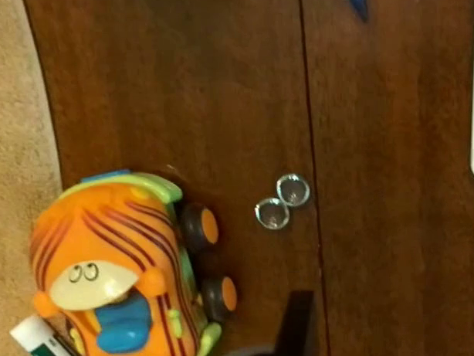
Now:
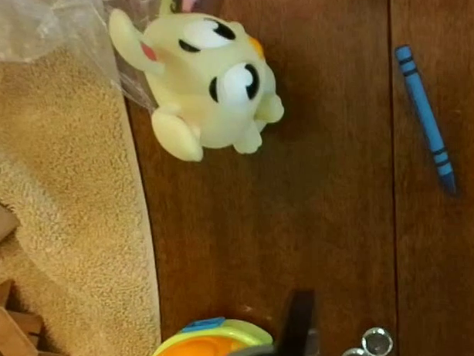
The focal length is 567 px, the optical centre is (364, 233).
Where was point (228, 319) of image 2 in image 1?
[133, 171]
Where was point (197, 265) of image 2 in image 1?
[96, 115]
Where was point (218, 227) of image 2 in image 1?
[116, 70]
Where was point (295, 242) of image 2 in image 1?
[200, 84]
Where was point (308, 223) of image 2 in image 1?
[213, 61]
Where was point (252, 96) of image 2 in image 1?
out of view
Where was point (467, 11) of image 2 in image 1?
out of view
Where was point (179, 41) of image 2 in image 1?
out of view
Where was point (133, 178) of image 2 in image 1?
[18, 16]
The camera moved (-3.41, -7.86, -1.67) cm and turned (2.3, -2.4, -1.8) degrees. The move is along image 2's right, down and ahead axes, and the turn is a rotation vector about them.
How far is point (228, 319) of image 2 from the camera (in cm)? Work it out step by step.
Same point in image 1: (133, 171)
Lens distortion: small
Without the rotation = (133, 171) rotated by (-2.3, 2.4, 1.8) degrees = (163, 188)
Shift in y = 188 − 319 = -131 px
Pixels from centre = 188 − 233 = -45 px
Depth = (focal length × move down − pixels from centre × move ahead) / shift = (567 × (-7.86) − (-45) × (-1.67)) / (-131) = (-4456.62 − 75.15) / (-131) = -4531.77 / (-131) = 34.6 cm
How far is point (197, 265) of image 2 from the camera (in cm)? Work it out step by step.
Same point in image 1: (96, 115)
Lens distortion: small
Without the rotation = (96, 115) rotated by (-2.3, 2.4, 1.8) degrees = (130, 133)
Shift in y = 133 − 265 = -132 px
Pixels from centre = 133 − 233 = -100 px
Depth = (focal length × move down − pixels from centre × move ahead) / shift = (567 × (-7.86) − (-100) × (-1.67)) / (-132) = (-4456.62 − 167) / (-132) = -4623.62 / (-132) = 35.0 cm
